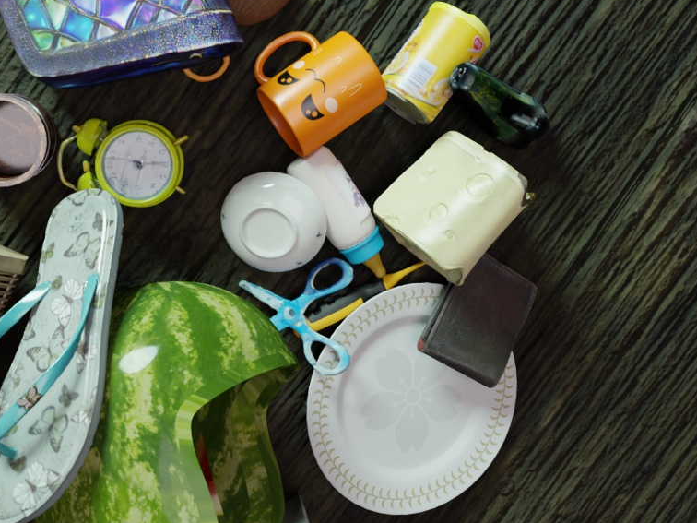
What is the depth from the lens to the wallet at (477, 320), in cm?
86.3
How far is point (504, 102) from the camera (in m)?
0.79
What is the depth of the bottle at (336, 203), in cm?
82.7
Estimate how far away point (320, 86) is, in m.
0.76
